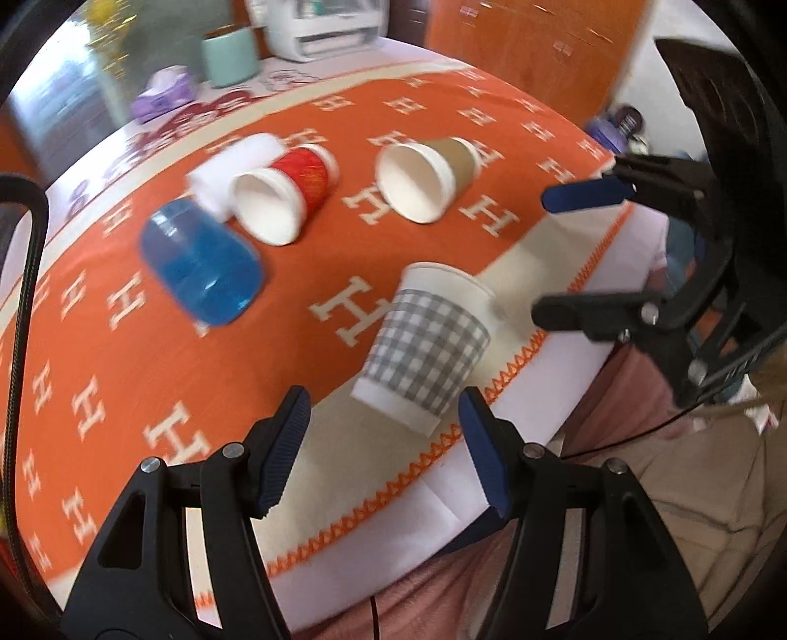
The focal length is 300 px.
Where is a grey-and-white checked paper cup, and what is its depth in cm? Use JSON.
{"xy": [441, 321], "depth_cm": 16.2}
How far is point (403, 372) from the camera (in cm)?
15.6
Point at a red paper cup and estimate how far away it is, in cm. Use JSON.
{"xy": [274, 198], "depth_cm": 22.5}
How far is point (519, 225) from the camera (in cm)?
28.8
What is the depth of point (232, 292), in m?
0.198
